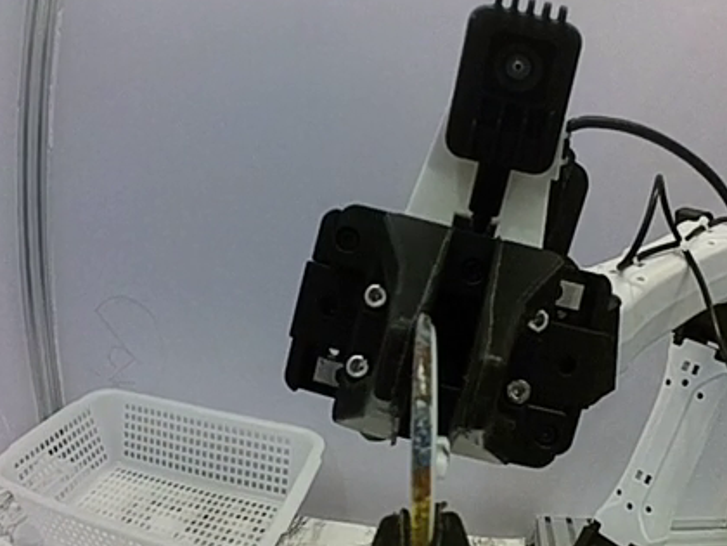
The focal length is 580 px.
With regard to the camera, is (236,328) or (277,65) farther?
(236,328)

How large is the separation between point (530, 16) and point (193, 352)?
678 millimetres

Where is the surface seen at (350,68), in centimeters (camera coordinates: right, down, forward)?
(-1.7, -22.8, 62.7)

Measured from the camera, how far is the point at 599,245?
616mm

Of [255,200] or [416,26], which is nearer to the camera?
[416,26]

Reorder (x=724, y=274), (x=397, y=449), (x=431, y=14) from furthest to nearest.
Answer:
(x=397, y=449), (x=431, y=14), (x=724, y=274)

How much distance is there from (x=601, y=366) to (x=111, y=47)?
2.354 ft

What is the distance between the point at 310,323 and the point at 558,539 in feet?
2.07

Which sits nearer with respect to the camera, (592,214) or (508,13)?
(508,13)

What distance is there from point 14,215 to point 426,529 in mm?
807

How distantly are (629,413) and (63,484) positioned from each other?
72.9 centimetres

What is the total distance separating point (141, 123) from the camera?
0.69 m

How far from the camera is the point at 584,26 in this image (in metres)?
0.56

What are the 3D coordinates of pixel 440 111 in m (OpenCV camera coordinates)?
(0.084, -0.177, 0.621)

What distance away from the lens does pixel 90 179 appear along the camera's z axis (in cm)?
72.4

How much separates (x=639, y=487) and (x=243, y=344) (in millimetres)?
494

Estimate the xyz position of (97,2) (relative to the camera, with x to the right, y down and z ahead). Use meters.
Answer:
(-0.360, -0.349, 0.665)

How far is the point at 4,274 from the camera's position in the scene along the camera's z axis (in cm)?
70.8

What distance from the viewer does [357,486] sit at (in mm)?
742

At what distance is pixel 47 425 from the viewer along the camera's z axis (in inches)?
25.93

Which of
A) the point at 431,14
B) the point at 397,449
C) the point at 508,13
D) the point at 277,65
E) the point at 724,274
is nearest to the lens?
the point at 508,13

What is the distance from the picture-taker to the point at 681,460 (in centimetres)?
43.7

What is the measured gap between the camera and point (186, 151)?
68.9cm
